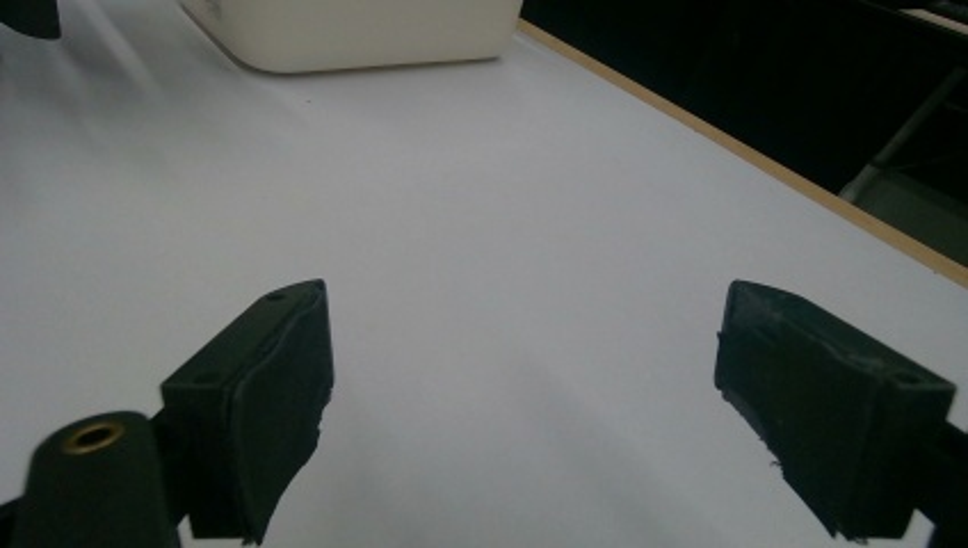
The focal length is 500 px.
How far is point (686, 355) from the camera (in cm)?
22.3
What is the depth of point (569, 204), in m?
0.29
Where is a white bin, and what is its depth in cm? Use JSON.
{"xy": [284, 35], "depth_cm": 30.8}
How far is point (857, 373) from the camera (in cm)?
6.7
